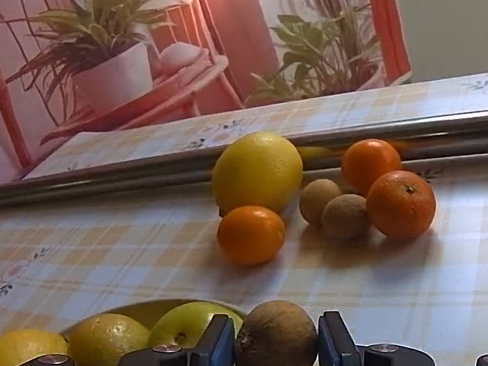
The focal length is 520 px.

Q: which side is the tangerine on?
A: Right.
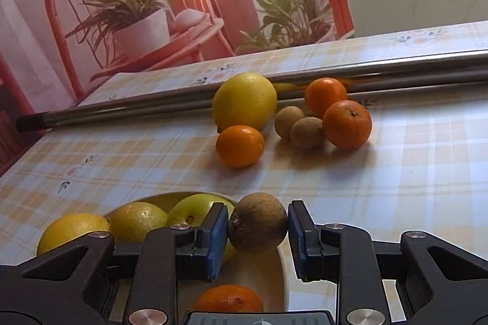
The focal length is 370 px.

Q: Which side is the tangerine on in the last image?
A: Right.
